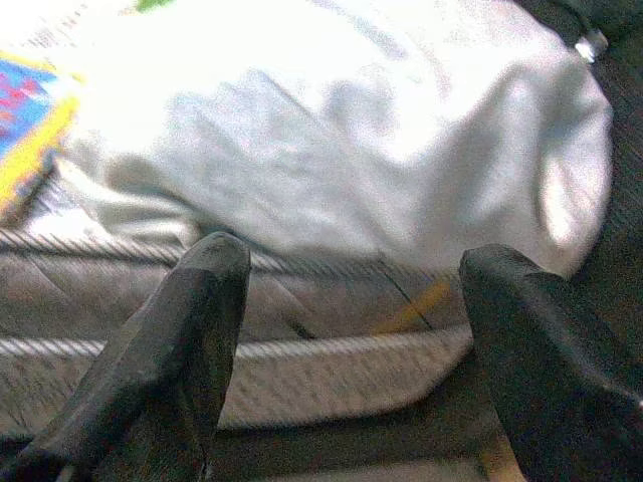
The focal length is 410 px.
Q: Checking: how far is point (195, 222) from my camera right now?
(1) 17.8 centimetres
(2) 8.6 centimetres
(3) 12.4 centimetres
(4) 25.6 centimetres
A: 4
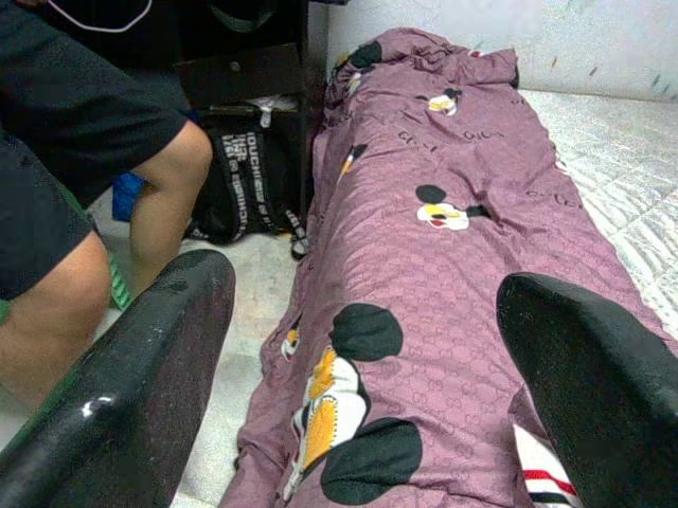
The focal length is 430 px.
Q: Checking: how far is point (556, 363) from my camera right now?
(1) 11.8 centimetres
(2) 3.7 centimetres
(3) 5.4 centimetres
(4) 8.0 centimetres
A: 4
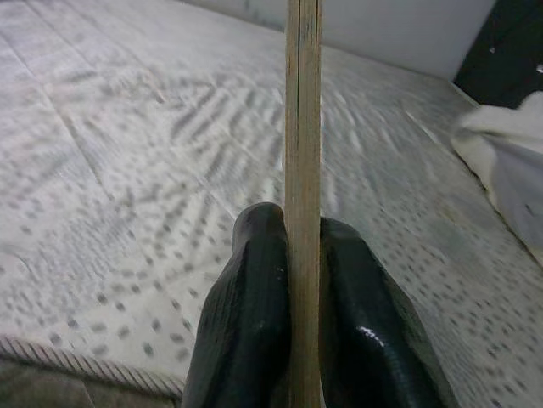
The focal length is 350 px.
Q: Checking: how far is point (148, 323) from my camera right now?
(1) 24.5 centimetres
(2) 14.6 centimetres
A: 1
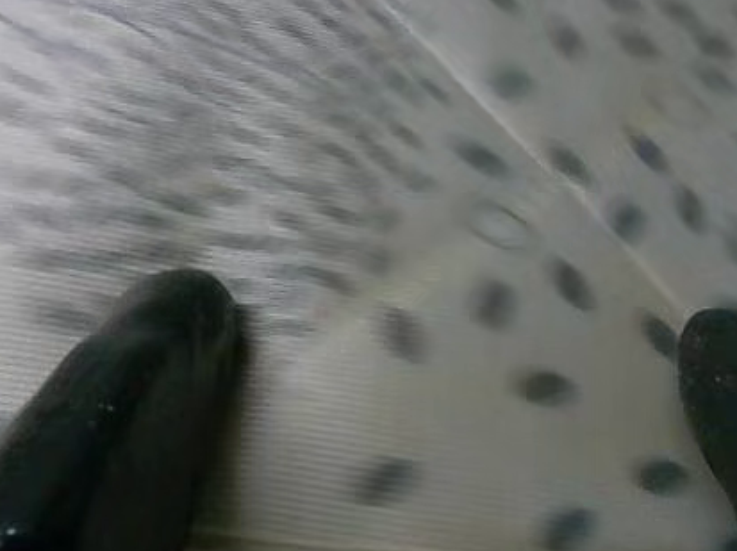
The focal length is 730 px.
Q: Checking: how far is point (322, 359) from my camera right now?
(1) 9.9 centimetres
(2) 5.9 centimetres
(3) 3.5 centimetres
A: 1
